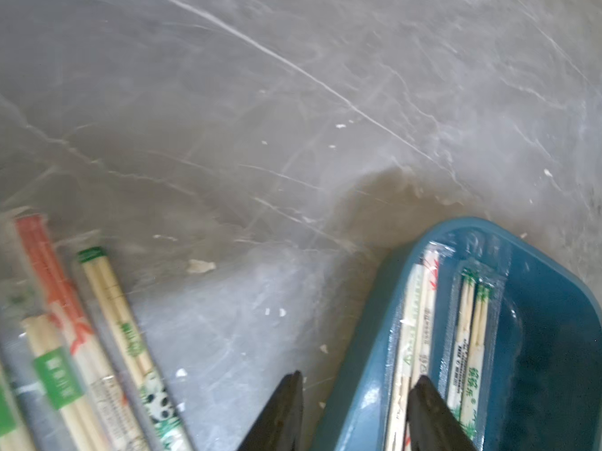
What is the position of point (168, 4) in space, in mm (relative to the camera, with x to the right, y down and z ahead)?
(-83, -133, 208)

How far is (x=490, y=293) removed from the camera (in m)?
0.218

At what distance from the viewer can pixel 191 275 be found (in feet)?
0.634

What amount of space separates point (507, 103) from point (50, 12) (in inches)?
13.25

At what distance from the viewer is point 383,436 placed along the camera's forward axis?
199mm

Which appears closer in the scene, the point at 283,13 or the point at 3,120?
the point at 3,120

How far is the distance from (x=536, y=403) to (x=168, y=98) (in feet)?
1.046

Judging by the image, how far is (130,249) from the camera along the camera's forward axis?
19.0 centimetres

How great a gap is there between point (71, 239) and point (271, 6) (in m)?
0.189

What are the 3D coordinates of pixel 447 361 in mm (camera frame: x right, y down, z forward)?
(112, 97, 213)

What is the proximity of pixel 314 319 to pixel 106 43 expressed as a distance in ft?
0.669

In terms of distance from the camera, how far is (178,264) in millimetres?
193

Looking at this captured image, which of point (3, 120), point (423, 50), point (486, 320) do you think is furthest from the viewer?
point (423, 50)

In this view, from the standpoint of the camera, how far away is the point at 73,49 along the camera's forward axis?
0.197 m

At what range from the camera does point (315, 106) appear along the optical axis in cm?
21.8

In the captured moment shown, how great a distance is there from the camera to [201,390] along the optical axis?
7.38 inches

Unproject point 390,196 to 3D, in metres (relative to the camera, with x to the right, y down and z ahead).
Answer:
(0.069, -0.021, 0.220)

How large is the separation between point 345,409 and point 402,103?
0.206 meters

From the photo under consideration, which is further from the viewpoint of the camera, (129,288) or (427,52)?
(427,52)

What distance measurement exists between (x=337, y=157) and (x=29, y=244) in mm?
180

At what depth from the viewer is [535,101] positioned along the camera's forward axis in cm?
25.6

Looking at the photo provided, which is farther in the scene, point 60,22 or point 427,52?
point 427,52

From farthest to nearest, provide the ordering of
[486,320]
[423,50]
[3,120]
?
[423,50]
[486,320]
[3,120]
